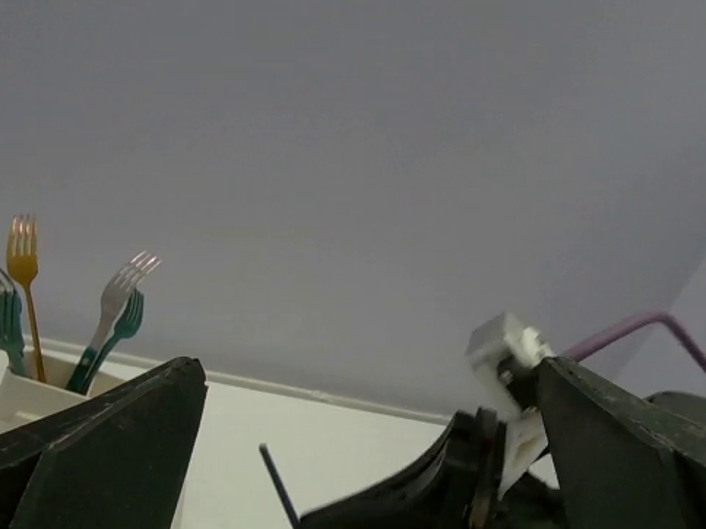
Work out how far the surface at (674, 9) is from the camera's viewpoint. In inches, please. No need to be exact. 29 inches
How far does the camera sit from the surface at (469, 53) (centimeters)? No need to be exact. 71 centimeters
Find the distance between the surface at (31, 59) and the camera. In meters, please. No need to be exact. 0.62 meters
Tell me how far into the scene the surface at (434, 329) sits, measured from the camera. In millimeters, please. 902 millimeters
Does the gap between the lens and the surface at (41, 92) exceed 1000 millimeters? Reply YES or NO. NO
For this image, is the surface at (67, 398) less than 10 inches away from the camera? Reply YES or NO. NO
